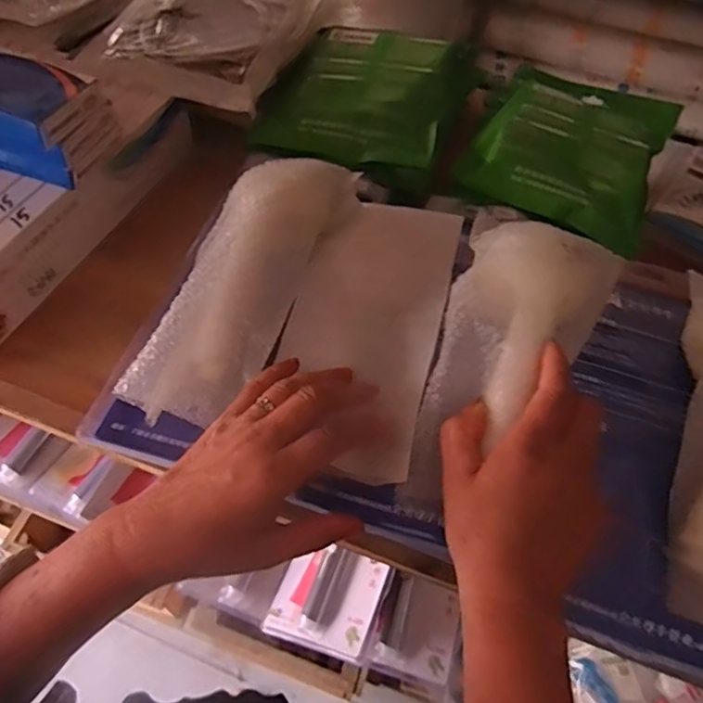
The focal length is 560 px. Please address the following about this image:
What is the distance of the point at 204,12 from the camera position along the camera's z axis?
616mm

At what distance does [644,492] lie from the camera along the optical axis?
1.223 ft

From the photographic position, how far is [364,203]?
0.499 metres

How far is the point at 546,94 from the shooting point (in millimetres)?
595

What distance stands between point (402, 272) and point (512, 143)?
0.202m

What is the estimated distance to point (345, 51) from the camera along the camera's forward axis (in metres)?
0.623

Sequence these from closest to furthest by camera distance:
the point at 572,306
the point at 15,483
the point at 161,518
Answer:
the point at 161,518, the point at 572,306, the point at 15,483

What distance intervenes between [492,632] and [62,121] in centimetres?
45.6

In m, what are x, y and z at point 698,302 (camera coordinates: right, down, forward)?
(0.265, -0.037, 0.426)

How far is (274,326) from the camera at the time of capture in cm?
39.2

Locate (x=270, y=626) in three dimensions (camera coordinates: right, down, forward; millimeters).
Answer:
(-112, 379, 771)

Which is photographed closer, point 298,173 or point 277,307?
point 277,307

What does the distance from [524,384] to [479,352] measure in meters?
0.033

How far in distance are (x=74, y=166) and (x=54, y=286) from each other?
0.105 metres

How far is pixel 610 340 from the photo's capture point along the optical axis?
441 mm

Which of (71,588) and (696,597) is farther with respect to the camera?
(696,597)

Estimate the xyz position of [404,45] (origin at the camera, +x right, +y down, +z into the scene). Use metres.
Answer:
(0.059, -0.339, 0.621)

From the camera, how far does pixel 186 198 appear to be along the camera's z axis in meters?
0.622

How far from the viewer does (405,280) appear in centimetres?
43.7

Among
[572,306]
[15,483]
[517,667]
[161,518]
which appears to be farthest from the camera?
[15,483]

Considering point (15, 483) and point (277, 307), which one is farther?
point (15, 483)

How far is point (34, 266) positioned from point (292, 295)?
0.738ft

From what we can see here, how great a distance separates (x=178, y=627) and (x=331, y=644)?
2.110 ft
